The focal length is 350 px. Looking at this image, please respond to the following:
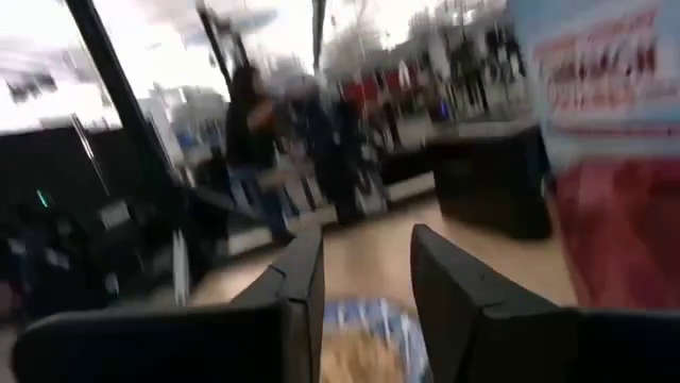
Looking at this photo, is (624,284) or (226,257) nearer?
(624,284)

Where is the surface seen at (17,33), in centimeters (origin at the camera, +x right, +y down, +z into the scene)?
(-218.5, -106.2, 232.2)

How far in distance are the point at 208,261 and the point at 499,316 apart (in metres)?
0.809

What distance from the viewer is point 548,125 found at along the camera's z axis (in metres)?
0.339

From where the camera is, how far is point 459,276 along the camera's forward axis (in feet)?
0.230

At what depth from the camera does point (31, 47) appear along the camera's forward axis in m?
2.351

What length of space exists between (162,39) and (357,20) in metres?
1.699

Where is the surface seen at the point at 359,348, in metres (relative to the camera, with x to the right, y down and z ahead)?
(0.020, 0.155, 0.336)

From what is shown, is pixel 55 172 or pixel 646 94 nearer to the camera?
pixel 646 94

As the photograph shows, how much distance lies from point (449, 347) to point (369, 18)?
353.6 centimetres

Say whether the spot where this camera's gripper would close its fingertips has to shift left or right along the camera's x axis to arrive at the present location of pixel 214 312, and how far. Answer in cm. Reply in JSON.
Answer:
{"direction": "left", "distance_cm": 2.5}

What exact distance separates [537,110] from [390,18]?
10.690 feet

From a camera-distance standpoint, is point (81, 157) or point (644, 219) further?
point (81, 157)

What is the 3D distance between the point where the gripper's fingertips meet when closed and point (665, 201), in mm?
244

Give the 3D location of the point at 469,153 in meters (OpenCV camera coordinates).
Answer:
(0.197, -0.055, 0.521)

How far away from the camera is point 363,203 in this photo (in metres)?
0.774

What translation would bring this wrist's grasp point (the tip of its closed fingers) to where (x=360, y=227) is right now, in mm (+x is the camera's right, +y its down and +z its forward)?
(38, 66, 676)

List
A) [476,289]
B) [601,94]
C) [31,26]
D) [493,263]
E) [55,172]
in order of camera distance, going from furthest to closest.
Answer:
[31,26]
[55,172]
[493,263]
[601,94]
[476,289]

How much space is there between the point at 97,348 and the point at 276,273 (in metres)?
0.038

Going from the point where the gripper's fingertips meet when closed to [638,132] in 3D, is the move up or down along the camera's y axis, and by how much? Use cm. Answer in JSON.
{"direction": "up", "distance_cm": 6.1}

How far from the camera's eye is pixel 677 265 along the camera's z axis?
0.714 feet

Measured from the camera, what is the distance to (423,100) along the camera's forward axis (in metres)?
3.371

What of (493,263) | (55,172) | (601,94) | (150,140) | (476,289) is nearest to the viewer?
(476,289)

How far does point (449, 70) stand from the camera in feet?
10.942

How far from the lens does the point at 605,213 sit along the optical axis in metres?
0.242

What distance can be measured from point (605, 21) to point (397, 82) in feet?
10.609

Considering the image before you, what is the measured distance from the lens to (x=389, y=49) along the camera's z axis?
3.262 meters
